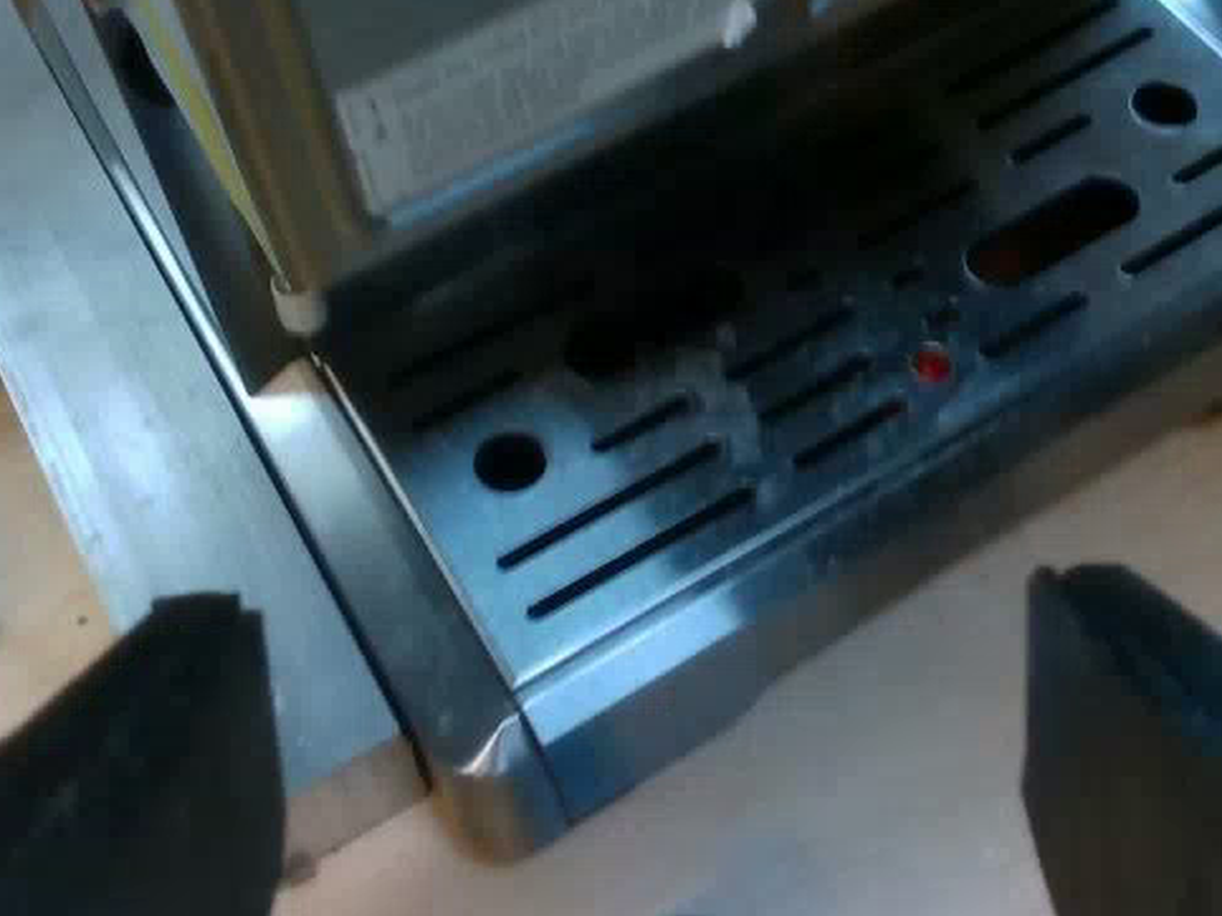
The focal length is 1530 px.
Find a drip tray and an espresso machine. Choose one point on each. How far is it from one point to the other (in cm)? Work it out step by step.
Drip tray: at (676, 449), depth ≈ 40.0 cm
Espresso machine: at (732, 153), depth ≈ 45.1 cm
Offset across the image ≈ 8.6 cm
Depth offset = 45.1 - 40.0 = 5.1 cm
Total distance = √(offset across the image² + depth offset²) = √(8.6² + 5.1²) = 10.0 cm
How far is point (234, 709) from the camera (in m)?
0.106
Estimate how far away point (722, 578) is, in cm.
38.2
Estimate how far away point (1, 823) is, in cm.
8.3
